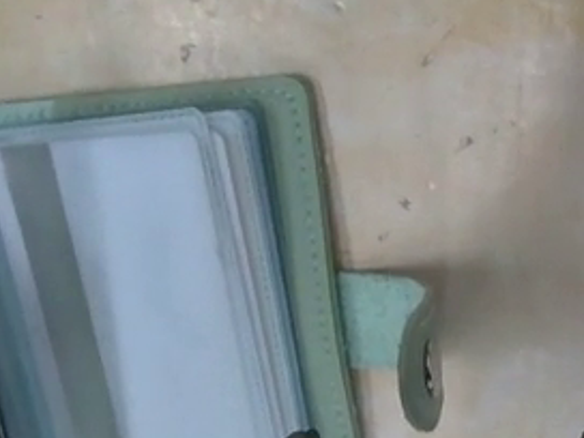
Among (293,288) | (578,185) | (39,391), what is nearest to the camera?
(578,185)

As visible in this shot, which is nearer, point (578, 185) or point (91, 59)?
point (578, 185)

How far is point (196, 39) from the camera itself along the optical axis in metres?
0.201

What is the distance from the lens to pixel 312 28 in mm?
190

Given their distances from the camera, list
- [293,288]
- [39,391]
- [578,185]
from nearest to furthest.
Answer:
[578,185] → [293,288] → [39,391]

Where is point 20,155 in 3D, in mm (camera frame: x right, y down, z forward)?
(-56, -13, 213)

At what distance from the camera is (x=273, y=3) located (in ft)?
0.630

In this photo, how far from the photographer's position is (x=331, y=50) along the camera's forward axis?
0.620ft

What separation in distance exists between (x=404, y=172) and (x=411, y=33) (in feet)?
0.089

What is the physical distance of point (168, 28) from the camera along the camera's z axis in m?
0.203

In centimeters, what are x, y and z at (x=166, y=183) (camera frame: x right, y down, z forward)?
(-2.4, -0.7, 19.9)

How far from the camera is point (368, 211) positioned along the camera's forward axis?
194mm

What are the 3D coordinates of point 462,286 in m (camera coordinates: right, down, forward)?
(0.035, 0.014, 0.189)

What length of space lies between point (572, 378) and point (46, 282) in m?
0.117

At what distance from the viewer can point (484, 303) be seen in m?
0.187

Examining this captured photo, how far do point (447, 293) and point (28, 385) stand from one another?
0.103 m

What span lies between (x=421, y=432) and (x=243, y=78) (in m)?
0.083

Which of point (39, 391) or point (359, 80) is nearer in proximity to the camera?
point (359, 80)

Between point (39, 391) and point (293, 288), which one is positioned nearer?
point (293, 288)

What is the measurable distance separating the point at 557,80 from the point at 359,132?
4.1 centimetres

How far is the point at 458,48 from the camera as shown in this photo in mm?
178

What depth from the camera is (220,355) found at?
0.670 feet

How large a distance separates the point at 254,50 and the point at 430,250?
53mm
